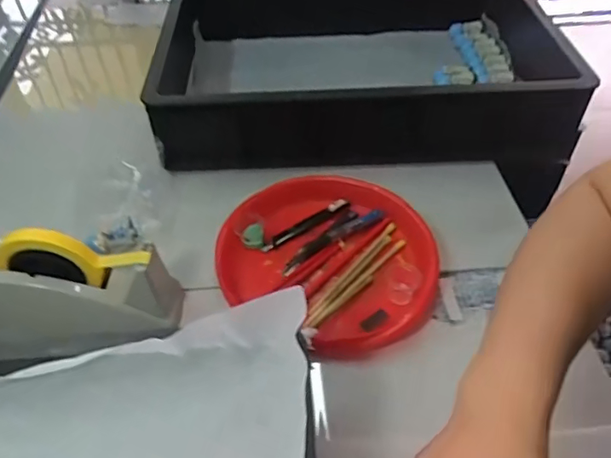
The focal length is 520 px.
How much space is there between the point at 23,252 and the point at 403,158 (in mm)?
520

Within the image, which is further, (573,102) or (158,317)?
(573,102)

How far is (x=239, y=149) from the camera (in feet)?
2.481

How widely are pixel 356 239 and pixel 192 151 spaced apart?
27.2 cm

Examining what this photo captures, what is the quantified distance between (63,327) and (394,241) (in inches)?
15.63

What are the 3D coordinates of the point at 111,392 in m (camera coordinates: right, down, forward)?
(-0.158, 0.134, 0.423)

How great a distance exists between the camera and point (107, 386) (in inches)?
16.84

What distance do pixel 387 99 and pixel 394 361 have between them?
344mm

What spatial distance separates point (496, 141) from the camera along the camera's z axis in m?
0.766

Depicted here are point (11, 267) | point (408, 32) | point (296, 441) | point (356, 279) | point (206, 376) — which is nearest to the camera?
point (296, 441)

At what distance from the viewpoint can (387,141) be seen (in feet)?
2.490

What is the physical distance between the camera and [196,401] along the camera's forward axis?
1.321 ft

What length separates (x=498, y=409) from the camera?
10.96 inches

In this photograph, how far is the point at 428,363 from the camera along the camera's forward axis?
55.1 centimetres

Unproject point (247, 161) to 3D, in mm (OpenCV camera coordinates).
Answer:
(-86, -100, 775)

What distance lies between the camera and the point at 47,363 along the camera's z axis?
41.3 centimetres

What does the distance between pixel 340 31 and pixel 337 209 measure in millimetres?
542

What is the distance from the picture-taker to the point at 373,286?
1.995ft

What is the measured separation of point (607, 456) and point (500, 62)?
0.678 meters

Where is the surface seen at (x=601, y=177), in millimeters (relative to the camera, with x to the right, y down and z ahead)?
(199, -35, 361)

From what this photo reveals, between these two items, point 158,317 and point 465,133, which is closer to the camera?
point 158,317

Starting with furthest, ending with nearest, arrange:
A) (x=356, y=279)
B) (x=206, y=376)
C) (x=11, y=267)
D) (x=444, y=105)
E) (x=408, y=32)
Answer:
(x=408, y=32)
(x=444, y=105)
(x=356, y=279)
(x=11, y=267)
(x=206, y=376)

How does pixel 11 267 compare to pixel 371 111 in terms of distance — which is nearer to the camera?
pixel 11 267
